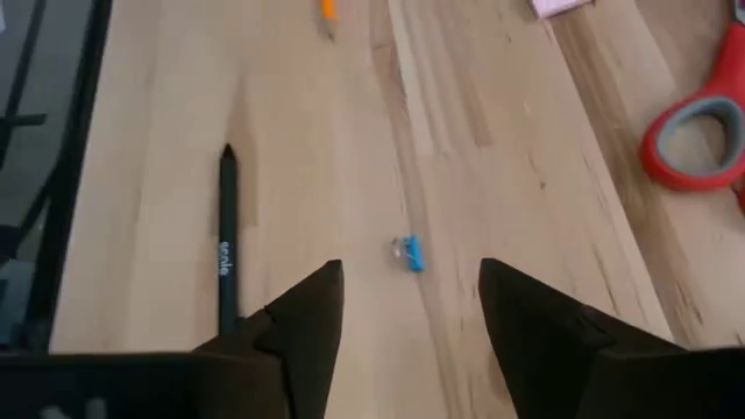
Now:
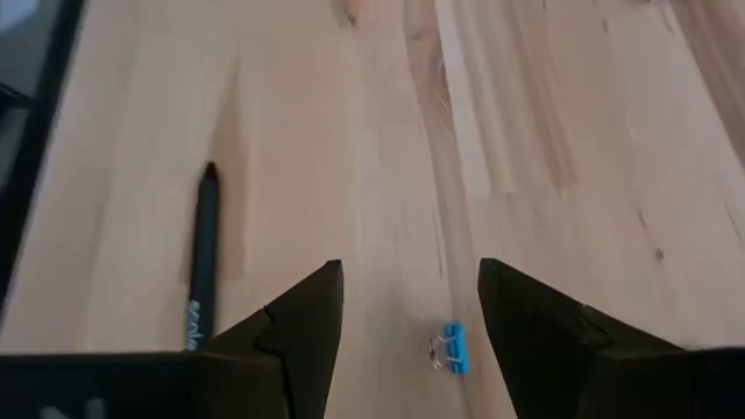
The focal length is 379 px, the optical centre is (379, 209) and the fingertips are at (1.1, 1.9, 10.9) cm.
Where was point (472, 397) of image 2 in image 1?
[425, 287]
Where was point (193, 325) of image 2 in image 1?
[224, 258]
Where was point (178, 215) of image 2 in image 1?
[204, 186]
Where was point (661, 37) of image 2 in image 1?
[545, 47]
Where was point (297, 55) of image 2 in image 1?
[290, 64]
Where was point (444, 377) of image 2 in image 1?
[404, 276]
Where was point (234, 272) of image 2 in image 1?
[251, 222]
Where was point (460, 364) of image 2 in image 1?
[415, 261]
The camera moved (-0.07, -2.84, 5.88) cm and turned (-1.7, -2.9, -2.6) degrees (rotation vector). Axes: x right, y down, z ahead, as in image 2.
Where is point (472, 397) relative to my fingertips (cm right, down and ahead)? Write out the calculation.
Same point in image 1: (425, 287)
Lens distortion: small
Corrected for the turn = (425, 287) rotated by (1.7, 2.9, 2.6) degrees = (441, 278)
Parallax in y = 278 - 397 = -119 px
Pixels from centre = 278 - 209 = 69 px
Depth = (focal length * move down - pixels from centre * move ahead) / parallax = (379 * (-2.84) - 69 * 5.88) / (-119) = (-1076.36 - 405.72) / (-119) = -1482.08 / (-119) = 12.5 cm
Right of the camera = (x - centre x) * depth / focal length = (472 - 379) * 12.5 / 379 = 3.1 cm
Down from the camera = (y - centre y) * depth / focal length = (397 - 209) * 12.5 / 379 = 6.2 cm
From the fingertips = (right, down, depth) - fingertips = (3.1, 6.2, 12.5) - (1.1, 1.9, 10.9) = (2.0, 4.3, 1.6) cm
Is that point where the fingertips would close? no
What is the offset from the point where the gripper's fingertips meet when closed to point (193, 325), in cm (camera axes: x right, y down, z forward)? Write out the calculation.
Same point in image 1: (224, 258)
Lens distortion: small
Corrected for the turn = (224, 258) rotated by (1.7, 2.9, 2.6) degrees = (245, 239)
Parallax in y = 239 - 325 = -86 px
Pixels from centre = 239 - 209 = 30 px
Depth = (focal length * move down - pixels from centre * move ahead) / parallax = (379 * (-2.84) - 30 * 5.88) / (-86) = (-1076.36 - 176.4) / (-86) = -1252.76 / (-86) = 14.6 cm
Right of the camera = (x - centre x) * depth / focal length = (193 - 379) * 14.6 / 379 = -7.2 cm
Down from the camera = (y - centre y) * depth / focal length = (325 - 209) * 14.6 / 379 = 4.5 cm
From the fingertips = (right, down, depth) - fingertips = (-7.2, 4.5, 14.6) - (1.1, 1.9, 10.9) = (-8.3, 2.6, 3.7) cm
Is that point where the fingertips would close? no
